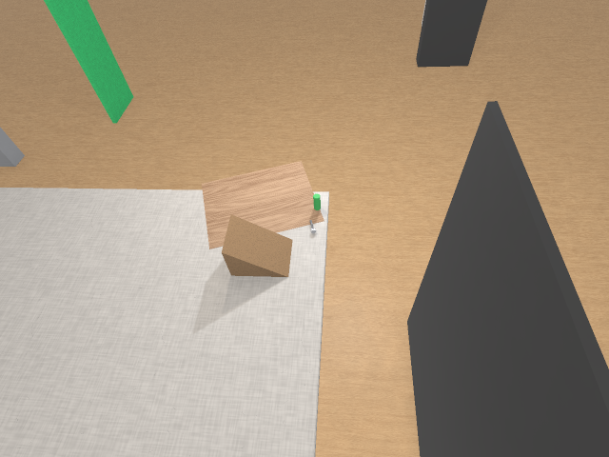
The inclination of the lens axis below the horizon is 52 deg.
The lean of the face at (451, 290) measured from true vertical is 0 deg.
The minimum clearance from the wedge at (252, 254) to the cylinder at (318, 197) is 11.6cm.
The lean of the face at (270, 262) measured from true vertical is 55 deg.
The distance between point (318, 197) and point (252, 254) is 24.2cm.
